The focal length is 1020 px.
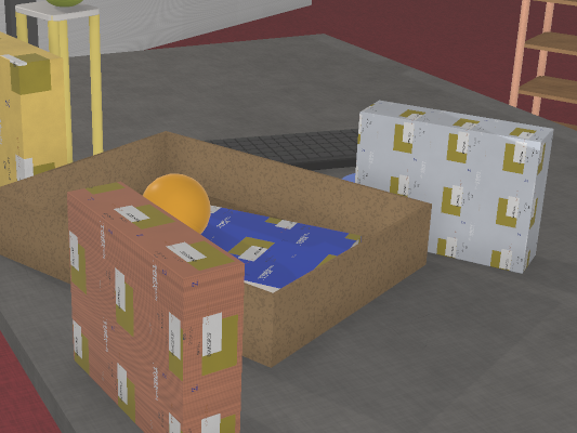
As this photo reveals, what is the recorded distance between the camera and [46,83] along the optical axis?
3.966 feet

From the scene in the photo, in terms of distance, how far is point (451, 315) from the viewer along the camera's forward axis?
106.8 centimetres

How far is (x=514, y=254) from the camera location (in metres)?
1.165

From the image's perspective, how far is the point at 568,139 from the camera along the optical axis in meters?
1.647

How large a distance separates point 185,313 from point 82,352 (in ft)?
0.716

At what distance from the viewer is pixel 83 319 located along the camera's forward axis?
0.908 m

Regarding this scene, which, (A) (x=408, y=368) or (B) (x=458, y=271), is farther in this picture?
(B) (x=458, y=271)

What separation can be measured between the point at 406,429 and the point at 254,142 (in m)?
0.724

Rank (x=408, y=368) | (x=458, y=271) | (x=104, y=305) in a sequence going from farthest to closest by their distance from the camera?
(x=458, y=271), (x=408, y=368), (x=104, y=305)

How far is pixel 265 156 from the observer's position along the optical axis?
1465 mm

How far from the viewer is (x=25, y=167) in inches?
48.29

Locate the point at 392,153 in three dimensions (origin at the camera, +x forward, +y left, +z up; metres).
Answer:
(1.192, -0.120, 0.074)

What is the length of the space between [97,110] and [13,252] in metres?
0.288

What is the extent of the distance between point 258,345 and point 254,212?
0.366 metres

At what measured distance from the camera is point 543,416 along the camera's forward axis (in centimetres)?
90.1

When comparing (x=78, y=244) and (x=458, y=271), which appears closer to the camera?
(x=78, y=244)

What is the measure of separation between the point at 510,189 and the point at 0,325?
57.0cm

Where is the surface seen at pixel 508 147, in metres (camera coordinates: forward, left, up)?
(1.128, -0.240, 0.075)

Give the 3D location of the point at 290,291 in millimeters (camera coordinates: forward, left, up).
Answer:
(947, -2, -70)

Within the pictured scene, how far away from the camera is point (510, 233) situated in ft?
3.803

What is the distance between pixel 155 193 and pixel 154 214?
0.251m

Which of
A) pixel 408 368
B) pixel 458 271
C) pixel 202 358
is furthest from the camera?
pixel 458 271
